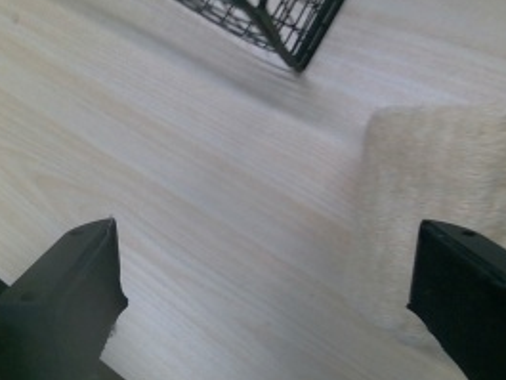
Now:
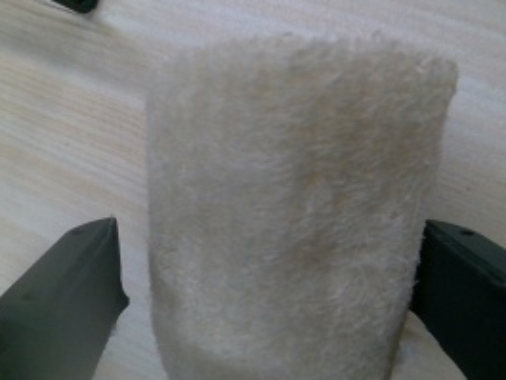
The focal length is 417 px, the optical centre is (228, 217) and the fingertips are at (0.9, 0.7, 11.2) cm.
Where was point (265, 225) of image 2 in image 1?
[467, 213]
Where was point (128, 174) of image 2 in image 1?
[309, 187]
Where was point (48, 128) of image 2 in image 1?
[251, 148]
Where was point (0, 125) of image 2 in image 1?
[214, 142]
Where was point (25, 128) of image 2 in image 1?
[233, 146]
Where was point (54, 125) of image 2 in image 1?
[256, 146]
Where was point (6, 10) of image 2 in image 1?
[236, 64]
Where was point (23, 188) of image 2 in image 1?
[222, 189]
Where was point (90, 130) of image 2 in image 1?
[284, 153]
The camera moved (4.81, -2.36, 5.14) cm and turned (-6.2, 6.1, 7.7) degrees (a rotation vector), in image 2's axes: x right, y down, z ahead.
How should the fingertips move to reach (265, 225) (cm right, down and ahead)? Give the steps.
Same point in image 1: (467, 213)
Lens distortion: small
With the camera's turn undone = (467, 213) rotated by (6.2, -6.1, -7.7) degrees = (408, 141)
Parallax in x = 408 − 265 = 143 px
Pixels from centre = 408 − 228 = 180 px
Depth = (focal length × move right − pixels from centre × move ahead) / parallax = (417 × 4.81 − 180 × 5.14) / 143 = (2005.77 − 925.2) / 143 = 1080.57 / 143 = 7.6 cm
Right of the camera = (x − centre x) × depth / focal length = (265 − 228) × 7.6 / 417 = 0.7 cm
Down from the camera = (y − centre y) × depth / focal length = (225 − 217) × 7.6 / 417 = 0.1 cm
From the fingertips = (right, down, depth) − fingertips = (0.7, 0.1, 7.6) − (0.9, 0.7, 11.2) = (-0.2, -0.6, -3.6) cm
If I closed now, would that point be between the fingertips? maybe
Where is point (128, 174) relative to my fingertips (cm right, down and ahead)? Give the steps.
Same point in image 1: (309, 187)
Lens distortion: small
With the camera's turn undone = (309, 187) rotated by (6.2, -6.1, -7.7) degrees = (257, 134)
Parallax in x = 257 − 128 = 129 px
Pixels from centre = 257 − 228 = 29 px
Depth = (focal length × move right − pixels from centre × move ahead) / parallax = (417 × 4.81 − 29 × 5.14) / 129 = (2005.77 − 149.06) / 129 = 1856.71 / 129 = 14.4 cm
Right of the camera = (x − centre x) × depth / focal length = (128 − 228) × 14.4 / 417 = -3.5 cm
Down from the camera = (y − centre y) × depth / focal length = (174 − 217) × 14.4 / 417 = -1.5 cm
From the fingertips = (right, down, depth) − fingertips = (-3.5, -1.5, 14.4) − (0.9, 0.7, 11.2) = (-4.4, -2.2, 3.2) cm
If I closed now, would that point be between the fingertips? no
